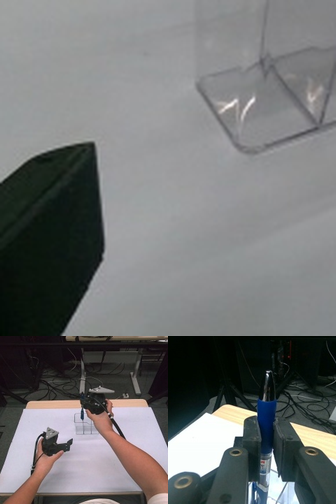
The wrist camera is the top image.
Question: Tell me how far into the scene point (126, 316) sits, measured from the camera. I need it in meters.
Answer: 0.190 m

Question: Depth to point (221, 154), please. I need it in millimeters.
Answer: 236 mm

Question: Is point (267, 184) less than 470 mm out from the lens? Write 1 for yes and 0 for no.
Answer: 1

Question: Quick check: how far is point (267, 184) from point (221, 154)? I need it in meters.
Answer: 0.027 m

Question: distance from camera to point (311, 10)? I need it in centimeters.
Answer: 18.1 cm

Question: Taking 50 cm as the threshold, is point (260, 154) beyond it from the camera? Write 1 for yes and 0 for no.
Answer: 0

